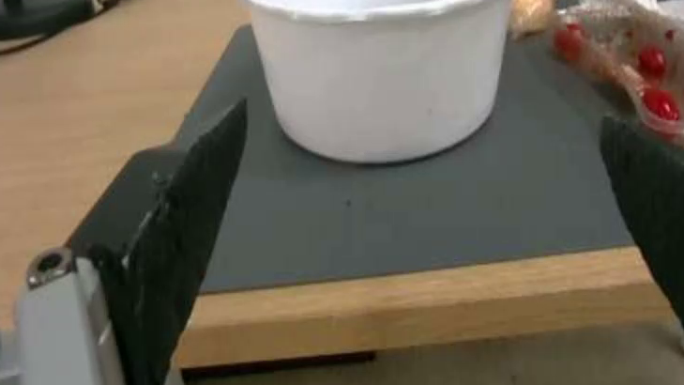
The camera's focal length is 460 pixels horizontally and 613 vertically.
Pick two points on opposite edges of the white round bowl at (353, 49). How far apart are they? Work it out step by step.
Actual size ≈ 17.5 cm
Edge pixels: (261, 58), (504, 35)
Size in pixels = √((504 − 261)² + (58 − 35)²) = 244 px
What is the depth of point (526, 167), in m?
0.312
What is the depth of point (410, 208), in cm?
28.8
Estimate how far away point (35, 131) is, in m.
0.407
